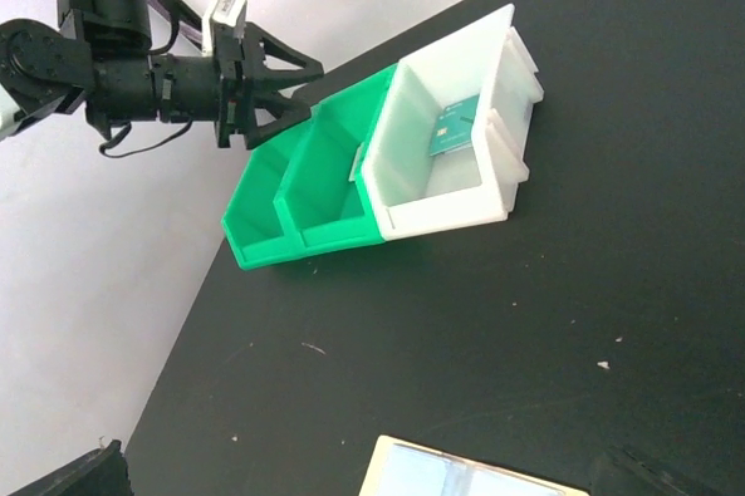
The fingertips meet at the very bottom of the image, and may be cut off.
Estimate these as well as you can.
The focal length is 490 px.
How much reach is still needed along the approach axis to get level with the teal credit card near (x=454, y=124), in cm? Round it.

44cm

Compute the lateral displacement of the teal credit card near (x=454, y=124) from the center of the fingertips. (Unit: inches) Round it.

4in to the right

